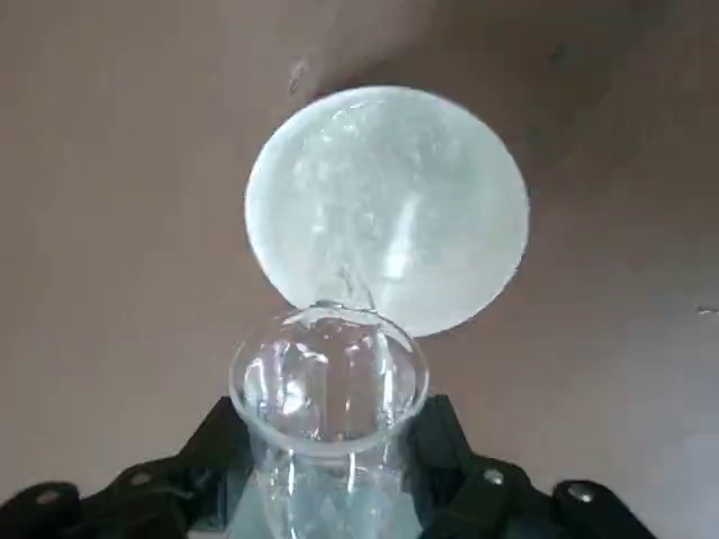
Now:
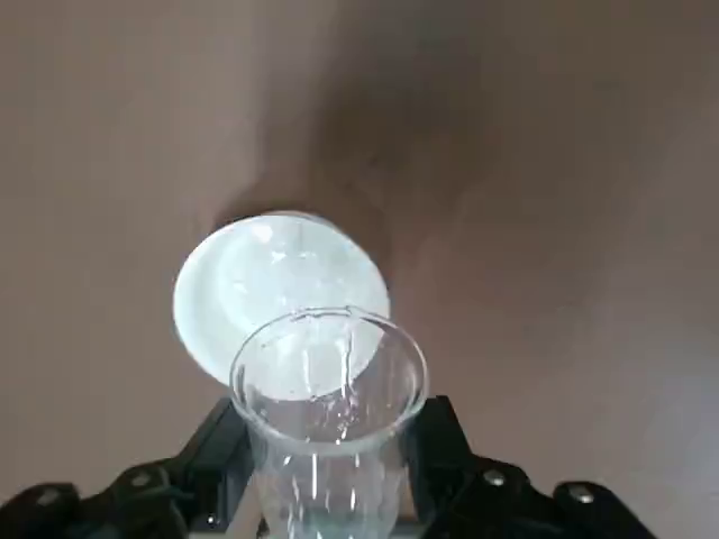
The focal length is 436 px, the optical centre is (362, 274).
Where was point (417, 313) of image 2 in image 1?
[528, 272]
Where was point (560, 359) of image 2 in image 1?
[671, 369]
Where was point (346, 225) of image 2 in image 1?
hidden
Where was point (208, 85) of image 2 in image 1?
out of view
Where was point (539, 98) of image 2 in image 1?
out of view
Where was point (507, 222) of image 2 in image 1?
[695, 188]
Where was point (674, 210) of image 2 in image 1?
out of view
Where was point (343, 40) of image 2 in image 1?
out of view
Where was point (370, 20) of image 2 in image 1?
out of view
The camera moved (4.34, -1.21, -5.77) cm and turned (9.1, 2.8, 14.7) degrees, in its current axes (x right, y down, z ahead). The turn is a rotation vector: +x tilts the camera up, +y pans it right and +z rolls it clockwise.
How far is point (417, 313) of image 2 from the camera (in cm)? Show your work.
In image 1: (528, 272)
Lens distortion: small
With the camera's turn undone = (528, 272) rotated by (-9.1, -2.8, -14.7) degrees = (508, 301)
Shift in x = 508 − 417 = 91 px
Pixels from centre = 508 − 362 = 146 px
Depth = (focal length × move right − pixels from centre × move ahead) / shift = (436 × 4.34 − 146 × (-5.77)) / 91 = (1892.24 − (-842.42)) / 91 = 2734.66 / 91 = 30.1 cm
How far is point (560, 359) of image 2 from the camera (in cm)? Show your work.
In image 1: (671, 369)
Lens distortion: small
With the camera's turn undone = (671, 369) rotated by (-9.1, -2.8, -14.7) degrees = (672, 359)
Shift in x = 672 − 560 = 112 px
Pixels from centre = 672 − 362 = 310 px
Depth = (focal length × move right − pixels from centre × move ahead) / shift = (436 × 4.34 − 310 × (-5.77)) / 112 = (1892.24 − (-1788.7)) / 112 = 3680.94 / 112 = 32.9 cm
